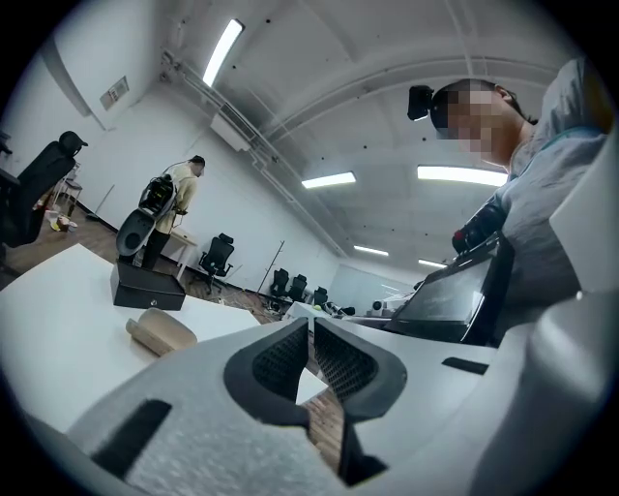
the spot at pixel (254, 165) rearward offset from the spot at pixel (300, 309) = 102 centimeters.
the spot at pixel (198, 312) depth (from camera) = 48 centimeters.
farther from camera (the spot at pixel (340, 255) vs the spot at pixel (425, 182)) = The spot at pixel (340, 255).
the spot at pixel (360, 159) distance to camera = 259 centimeters.
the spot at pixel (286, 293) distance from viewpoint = 412 centimeters.
